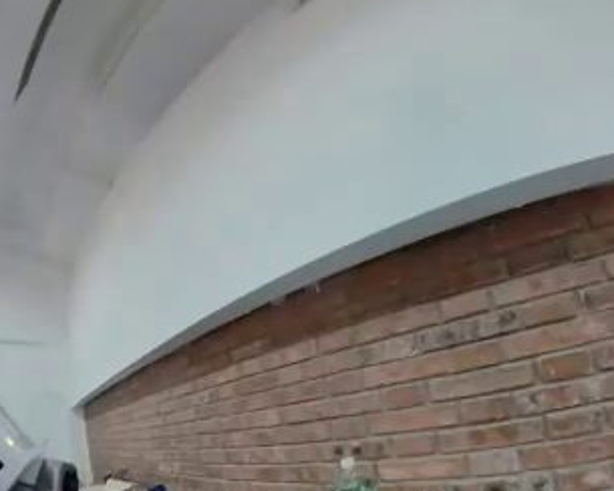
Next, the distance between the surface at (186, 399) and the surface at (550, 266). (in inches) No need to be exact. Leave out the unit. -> 58
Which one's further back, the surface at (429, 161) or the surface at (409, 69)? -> surface at (409, 69)
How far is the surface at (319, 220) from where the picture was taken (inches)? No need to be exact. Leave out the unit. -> 31
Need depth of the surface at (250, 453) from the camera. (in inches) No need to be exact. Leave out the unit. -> 37
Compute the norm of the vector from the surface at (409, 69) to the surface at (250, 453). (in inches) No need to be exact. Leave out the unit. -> 50
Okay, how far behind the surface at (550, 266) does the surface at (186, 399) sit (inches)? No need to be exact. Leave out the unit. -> 31
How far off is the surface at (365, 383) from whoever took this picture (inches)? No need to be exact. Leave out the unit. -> 28
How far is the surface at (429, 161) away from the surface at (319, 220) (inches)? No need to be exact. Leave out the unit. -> 12
